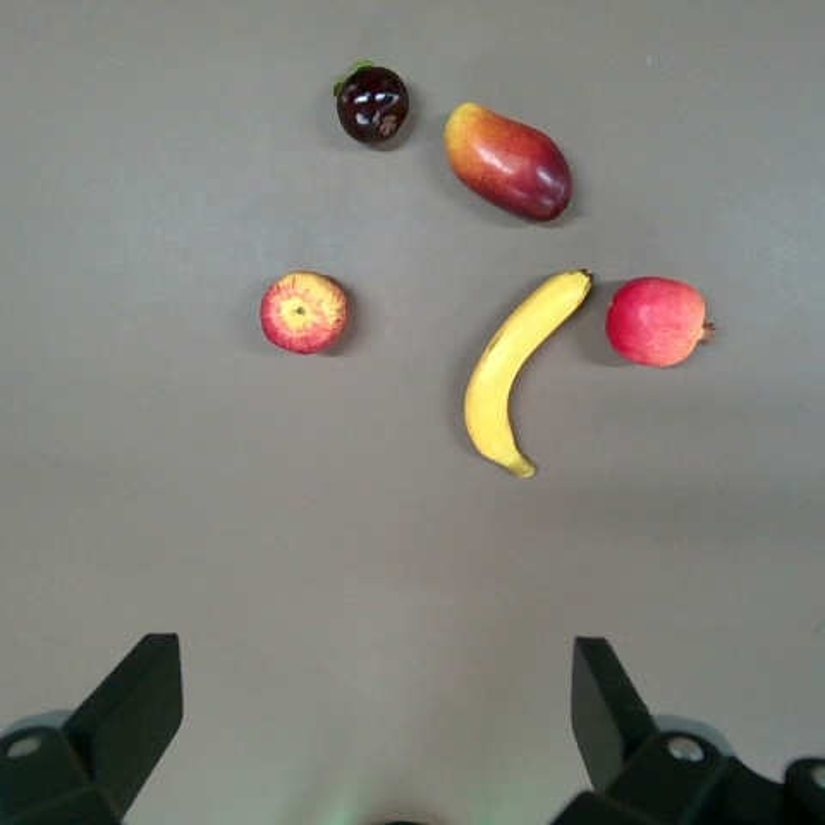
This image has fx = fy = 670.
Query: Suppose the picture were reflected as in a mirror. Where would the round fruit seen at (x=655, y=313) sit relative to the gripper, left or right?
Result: Left
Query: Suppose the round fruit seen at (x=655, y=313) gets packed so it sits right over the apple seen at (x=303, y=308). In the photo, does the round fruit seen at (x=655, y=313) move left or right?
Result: Left
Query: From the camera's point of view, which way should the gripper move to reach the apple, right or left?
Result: Left
